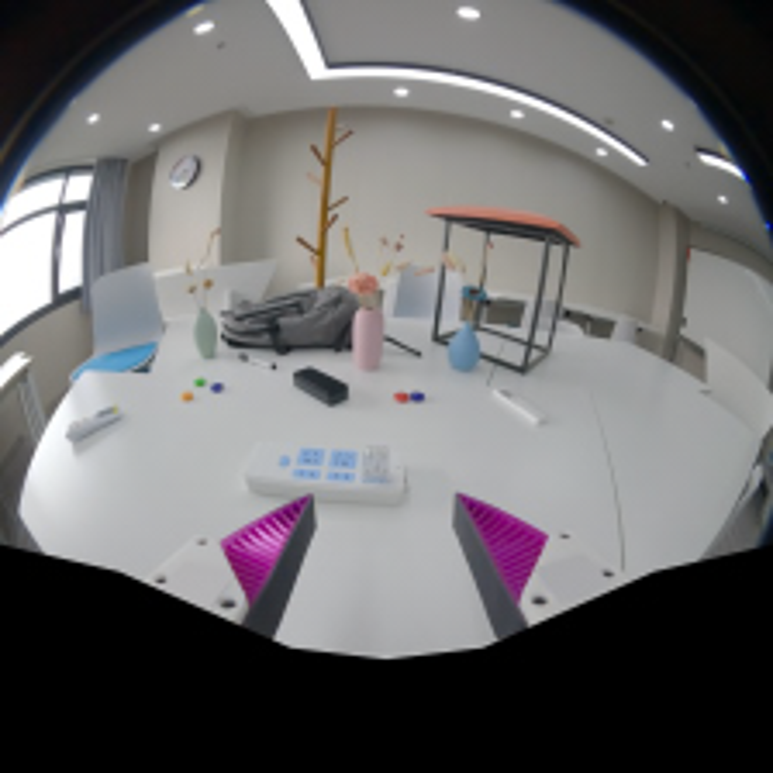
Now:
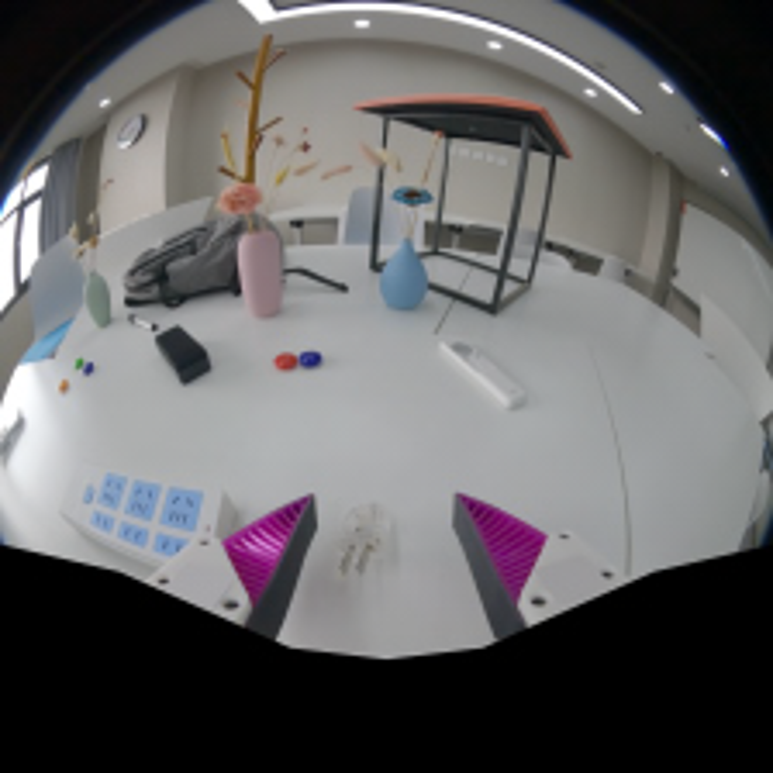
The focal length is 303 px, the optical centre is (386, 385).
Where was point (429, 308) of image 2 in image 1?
[480, 370]
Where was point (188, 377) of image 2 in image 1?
[332, 402]
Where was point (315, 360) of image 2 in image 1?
[420, 397]
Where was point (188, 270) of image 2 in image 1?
[299, 327]
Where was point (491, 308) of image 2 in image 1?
[521, 370]
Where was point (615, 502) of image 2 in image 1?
[606, 471]
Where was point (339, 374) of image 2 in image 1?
[436, 406]
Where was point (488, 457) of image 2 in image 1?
[528, 447]
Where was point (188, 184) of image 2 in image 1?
[239, 241]
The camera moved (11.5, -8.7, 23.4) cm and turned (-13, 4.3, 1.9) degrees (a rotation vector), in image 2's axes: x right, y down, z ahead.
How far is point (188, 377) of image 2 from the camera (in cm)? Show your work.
In image 1: (332, 402)
Lens distortion: too large to triangulate
Depth ≈ 33.9 cm
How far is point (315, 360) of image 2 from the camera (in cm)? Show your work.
In image 1: (420, 397)
Lens distortion: small
With the camera's turn undone = (420, 397) rotated by (13, -4.3, -1.9) degrees = (397, 327)
Disparity in x = 397 − 315 = 82 px
Pixels from centre = 397 − 386 = 11 px
Depth = (focal length × move right − pixels from centre × move ahead) ÷ disparity = (303 × 11.5 − 11 × 23.4) ÷ 82 = (3484.5 − 257.4) ÷ 82 = 3227.1 ÷ 82 = 39.4 cm
